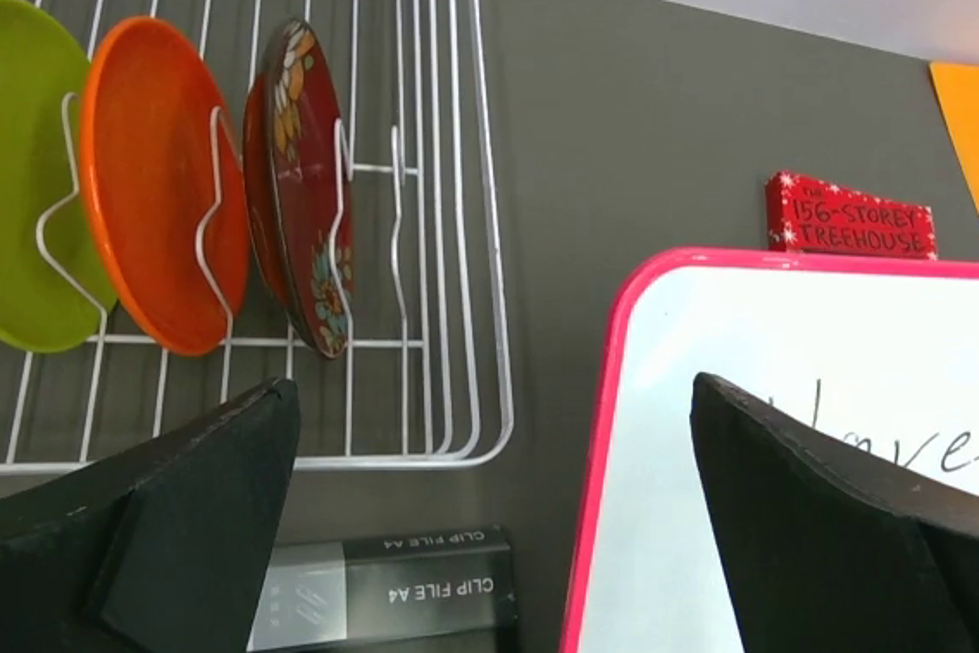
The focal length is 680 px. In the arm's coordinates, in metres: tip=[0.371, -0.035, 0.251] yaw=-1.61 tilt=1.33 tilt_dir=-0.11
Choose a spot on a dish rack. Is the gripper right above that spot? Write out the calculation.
Dish rack: at (454, 288)
Going straight down, the gripper lands at: (376, 529)
Offset right in the image ≈ 0.035 m
Offset up in the image ≈ 0.141 m
Image right, in the arm's axes = (cos(yaw), sin(yaw)) = (cos(-1.61), sin(-1.61)) = (-0.039, -0.999)
Image up, in the arm's axes = (-sin(yaw), cos(yaw)) = (0.999, -0.039)
Move = offset right × image right + offset up × image up = 0.035 × (-0.039, -0.999) + 0.141 × (0.999, -0.039) = (0.139, -0.040) m
Goal = tip + move = (0.371, -0.035) + (0.139, -0.040) = (0.510, -0.075) m
Distance to move = √(0.139² + (-0.040)²) = 0.145 m
Lined up (within 0.02 m)? 0.145 ≥ 0.02, so no
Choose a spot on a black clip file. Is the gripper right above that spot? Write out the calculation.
Black clip file: at (385, 591)
Going straight down, the gripper lands at: (376, 529)
Offset right in the image ≈ 0.005 m
Offset up in the image ≈ -0.031 m
Image right, in the arm's axes = (cos(yaw), sin(yaw)) = (cos(-1.61), sin(-1.61)) = (-0.039, -0.999)
Image up, in the arm's axes = (-sin(yaw), cos(yaw)) = (0.999, -0.039)
Move = offset right × image right + offset up × image up = 0.005 × (-0.039, -0.999) + (-0.031) × (0.999, -0.039) = (-0.031, -0.004) m
Goal = tip + move = (0.371, -0.035) + (-0.031, -0.004) = (0.340, -0.039) m
Distance to move = √((-0.031)² + (-0.004)²) = 0.031 m
Lined up (within 0.02 m)? 0.031 ≥ 0.02, so no
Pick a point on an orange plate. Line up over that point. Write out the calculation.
Orange plate: at (161, 185)
Going straight down, the gripper lands at: (376, 529)
Offset right in the image ≈ -0.114 m
Offset up in the image ≈ 0.126 m
Image right, in the arm's axes = (cos(yaw), sin(yaw)) = (cos(-1.61), sin(-1.61)) = (-0.039, -0.999)
Image up, in the arm's axes = (-sin(yaw), cos(yaw)) = (0.999, -0.039)
Move = offset right × image right + offset up × image up = -0.114 × (-0.039, -0.999) + 0.126 × (0.999, -0.039) = (0.130, 0.109) m
Goal = tip + move = (0.371, -0.035) + (0.130, 0.109) = (0.501, 0.074) m
Distance to move = √(0.130² + 0.109²) = 0.170 m
Already lined up (within 0.02 m)? 0.170 ≥ 0.02, so no
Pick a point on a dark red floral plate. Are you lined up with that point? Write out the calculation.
Dark red floral plate: at (311, 185)
Going straight down, the gripper lands at: (376, 529)
Offset right in the image ≈ -0.053 m
Offset up in the image ≈ 0.146 m
Image right, in the arm's axes = (cos(yaw), sin(yaw)) = (cos(-1.61), sin(-1.61)) = (-0.039, -0.999)
Image up, in the arm's axes = (-sin(yaw), cos(yaw)) = (0.999, -0.039)
Move = offset right × image right + offset up × image up = -0.053 × (-0.039, -0.999) + 0.146 × (0.999, -0.039) = (0.148, 0.047) m
Goal = tip + move = (0.371, -0.035) + (0.148, 0.047) = (0.519, 0.012) m
Distance to move = √(0.148² + 0.047²) = 0.155 m
Lined up (within 0.02 m)? 0.155 ≥ 0.02, so no
